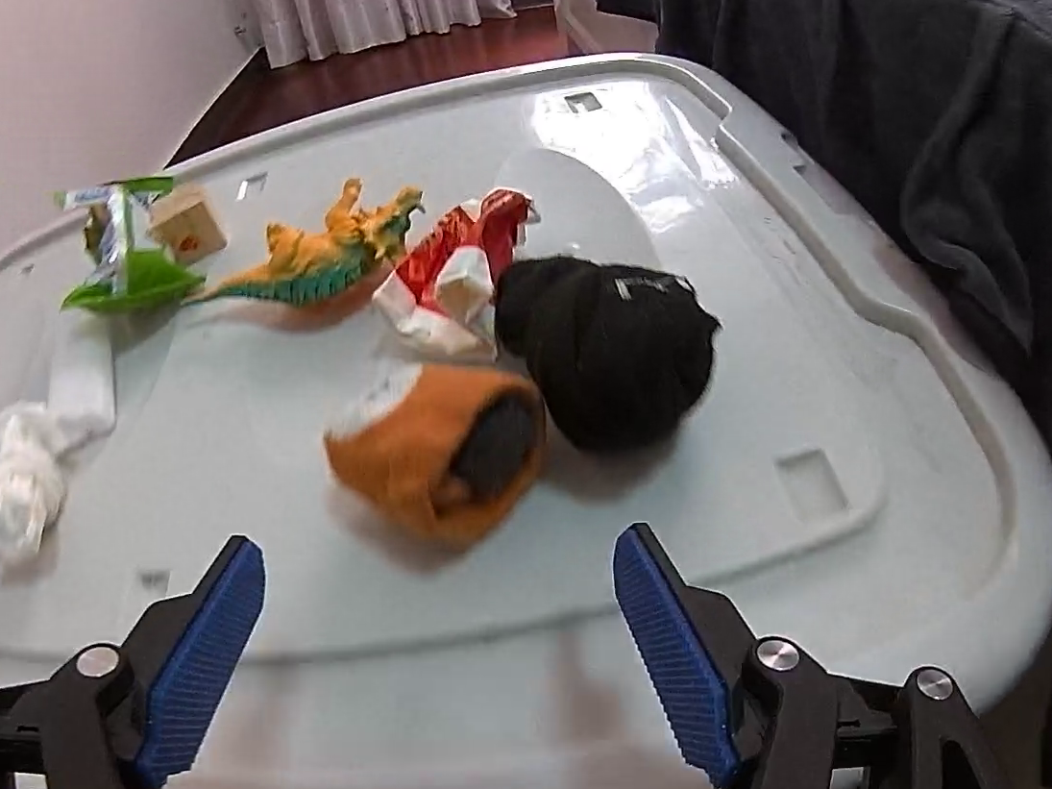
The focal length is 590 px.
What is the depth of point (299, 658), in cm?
16.1
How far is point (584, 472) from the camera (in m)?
0.181
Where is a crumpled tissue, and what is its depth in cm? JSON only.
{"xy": [26, 465], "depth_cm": 20.8}
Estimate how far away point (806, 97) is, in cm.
26.0
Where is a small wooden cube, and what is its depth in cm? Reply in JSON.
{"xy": [190, 224], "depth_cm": 30.9}
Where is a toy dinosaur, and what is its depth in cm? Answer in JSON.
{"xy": [328, 259], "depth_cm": 25.4}
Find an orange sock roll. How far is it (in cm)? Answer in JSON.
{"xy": [434, 456], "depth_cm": 14.9}
